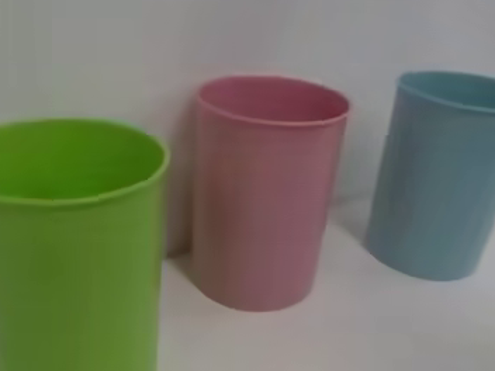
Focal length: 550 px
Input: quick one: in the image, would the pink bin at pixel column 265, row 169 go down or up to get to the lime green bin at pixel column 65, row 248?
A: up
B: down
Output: B: down
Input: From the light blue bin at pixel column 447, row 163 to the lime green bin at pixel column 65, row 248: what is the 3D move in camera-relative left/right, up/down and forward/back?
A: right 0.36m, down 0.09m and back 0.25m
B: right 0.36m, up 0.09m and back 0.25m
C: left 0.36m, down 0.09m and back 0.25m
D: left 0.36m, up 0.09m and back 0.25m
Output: C: left 0.36m, down 0.09m and back 0.25m
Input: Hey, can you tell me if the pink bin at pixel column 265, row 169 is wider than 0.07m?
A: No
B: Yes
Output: B: Yes
